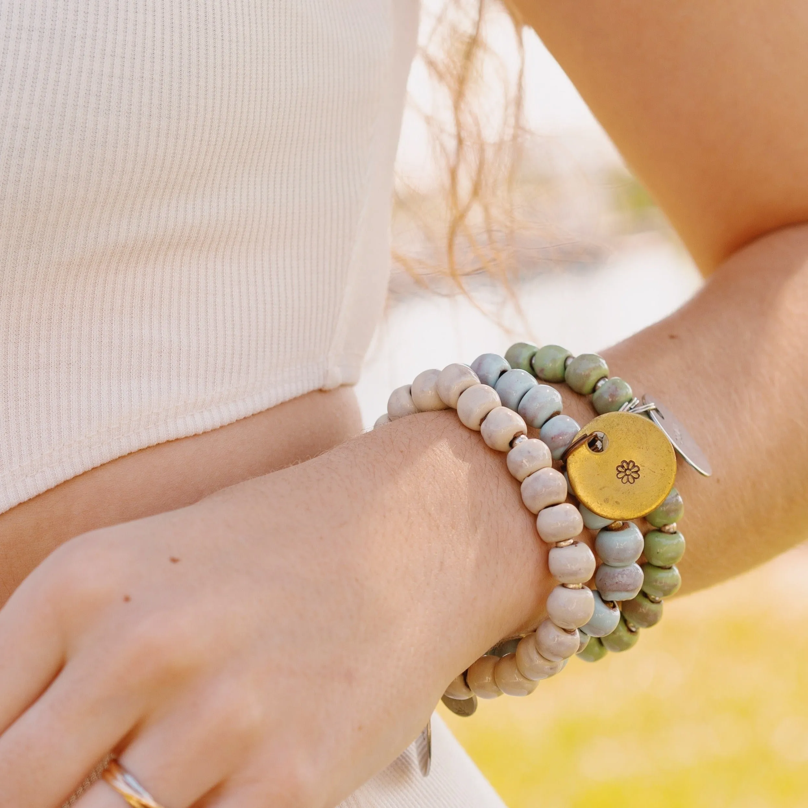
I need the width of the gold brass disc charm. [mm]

23 mm

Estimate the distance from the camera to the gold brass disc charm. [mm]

251 mm

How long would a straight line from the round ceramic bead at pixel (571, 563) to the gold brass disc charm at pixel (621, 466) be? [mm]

24 mm

